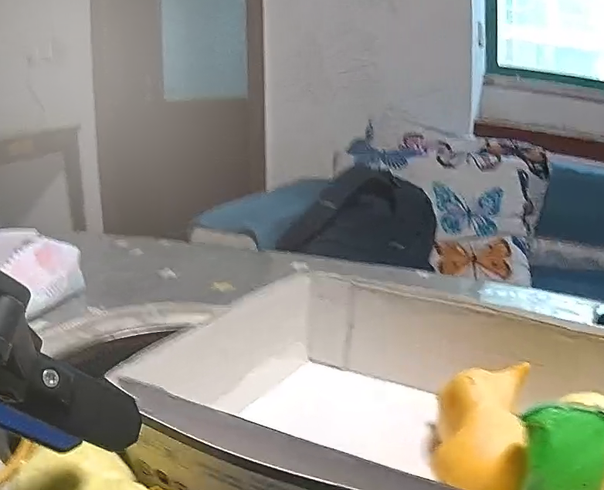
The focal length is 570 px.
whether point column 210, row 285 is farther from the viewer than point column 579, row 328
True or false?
True.
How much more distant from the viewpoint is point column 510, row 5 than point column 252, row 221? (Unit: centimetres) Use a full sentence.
The front-to-back separation from point column 252, row 221 back to point column 510, row 5 is 90.4 centimeters.
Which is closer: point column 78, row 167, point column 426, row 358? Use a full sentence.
Between point column 78, row 167 and point column 426, row 358, the one that comes first in depth is point column 426, row 358.
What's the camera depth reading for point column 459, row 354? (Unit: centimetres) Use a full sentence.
The camera sees point column 459, row 354 at a depth of 34.9 centimeters.
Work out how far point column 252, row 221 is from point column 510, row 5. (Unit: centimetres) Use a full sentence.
The actual distance between point column 252, row 221 and point column 510, row 5 is close to 176.3 centimeters.
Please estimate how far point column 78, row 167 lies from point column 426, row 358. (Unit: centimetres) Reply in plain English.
Straight-line distance, point column 78, row 167 to point column 426, row 358: 250.8 centimeters.
